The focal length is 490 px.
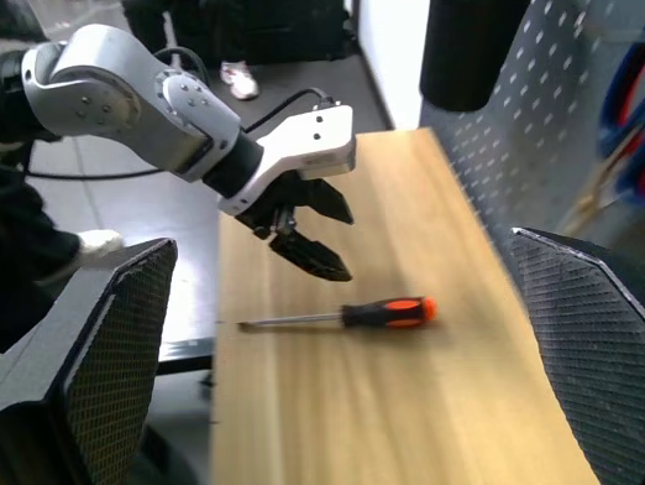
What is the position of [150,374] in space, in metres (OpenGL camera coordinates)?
(-0.030, -0.023, -0.086)

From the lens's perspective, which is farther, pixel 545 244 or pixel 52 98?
pixel 52 98

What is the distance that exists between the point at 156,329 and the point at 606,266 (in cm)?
7.6

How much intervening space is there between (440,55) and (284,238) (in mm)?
187

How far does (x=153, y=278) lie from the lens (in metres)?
0.089

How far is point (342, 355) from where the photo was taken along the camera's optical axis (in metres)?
0.414

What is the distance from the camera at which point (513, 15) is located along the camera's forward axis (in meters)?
0.335

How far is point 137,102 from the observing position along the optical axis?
0.960 ft

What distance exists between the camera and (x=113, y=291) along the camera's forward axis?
7.3cm

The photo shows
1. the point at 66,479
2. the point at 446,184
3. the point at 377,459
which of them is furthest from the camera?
the point at 446,184

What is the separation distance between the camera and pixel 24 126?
0.311m

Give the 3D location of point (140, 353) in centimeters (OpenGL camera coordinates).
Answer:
(-3.0, -1.8, -8.0)

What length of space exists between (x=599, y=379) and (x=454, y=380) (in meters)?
0.337

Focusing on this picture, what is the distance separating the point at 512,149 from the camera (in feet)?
1.617

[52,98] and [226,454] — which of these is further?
[226,454]

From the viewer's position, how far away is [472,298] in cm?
45.3

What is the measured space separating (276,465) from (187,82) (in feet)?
0.897

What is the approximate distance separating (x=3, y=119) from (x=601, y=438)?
0.358 m

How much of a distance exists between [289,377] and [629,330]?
13.80 inches

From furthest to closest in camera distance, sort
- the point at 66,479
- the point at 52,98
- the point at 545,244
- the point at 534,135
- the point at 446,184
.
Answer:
the point at 446,184 → the point at 534,135 → the point at 52,98 → the point at 545,244 → the point at 66,479

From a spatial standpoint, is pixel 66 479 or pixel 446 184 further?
pixel 446 184

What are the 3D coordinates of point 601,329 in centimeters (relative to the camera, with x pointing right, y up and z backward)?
(4.3, -1.3, -7.7)

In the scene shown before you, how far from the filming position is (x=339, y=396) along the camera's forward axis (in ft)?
1.273
